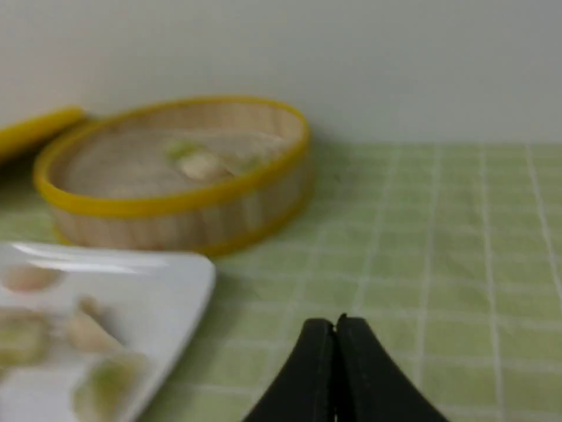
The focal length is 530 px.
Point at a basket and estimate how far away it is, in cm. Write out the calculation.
Position in the image: (208, 220)
Edges: (34, 176), (312, 176)
Apparent span = 312 − 34 = 278 px
Actual span ≈ 25.3 cm
Distance = focal length × actual span ÷ apparent span = 530 × 25.3 ÷ 278 = 48.2 cm
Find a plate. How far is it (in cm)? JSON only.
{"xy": [153, 288], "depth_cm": 41.5}
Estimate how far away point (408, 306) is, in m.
0.382
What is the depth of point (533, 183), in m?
0.522
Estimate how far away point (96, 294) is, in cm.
41.7
